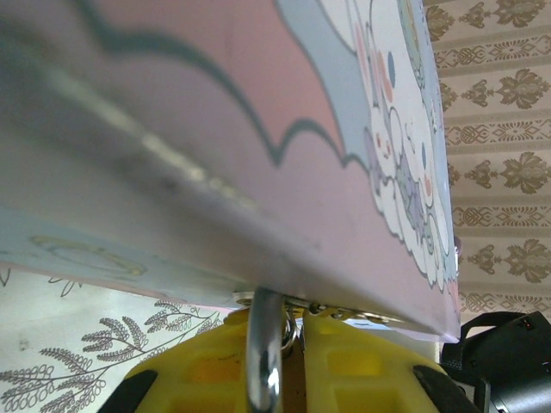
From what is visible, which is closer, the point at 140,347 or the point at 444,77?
the point at 140,347

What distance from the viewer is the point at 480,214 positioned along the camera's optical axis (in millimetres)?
554

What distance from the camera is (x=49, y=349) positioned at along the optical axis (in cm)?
9.0

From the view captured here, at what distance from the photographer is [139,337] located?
0.399 feet

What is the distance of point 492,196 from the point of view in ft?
1.810

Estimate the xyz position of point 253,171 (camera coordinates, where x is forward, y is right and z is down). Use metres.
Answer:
(0.039, -0.003, -0.004)

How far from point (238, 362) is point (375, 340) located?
0.099 feet

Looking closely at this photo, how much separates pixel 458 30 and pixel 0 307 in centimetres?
72.7

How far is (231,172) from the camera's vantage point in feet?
0.120

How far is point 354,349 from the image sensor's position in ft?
0.233

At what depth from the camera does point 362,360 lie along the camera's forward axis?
0.234 ft

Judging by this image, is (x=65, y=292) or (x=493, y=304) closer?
(x=65, y=292)

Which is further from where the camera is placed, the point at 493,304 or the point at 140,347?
the point at 493,304

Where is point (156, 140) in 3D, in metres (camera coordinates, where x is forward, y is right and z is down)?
(0.031, -0.011, -0.006)

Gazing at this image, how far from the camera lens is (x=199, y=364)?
2.75 inches

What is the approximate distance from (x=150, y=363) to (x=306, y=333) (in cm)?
3.4

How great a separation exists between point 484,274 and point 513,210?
115mm
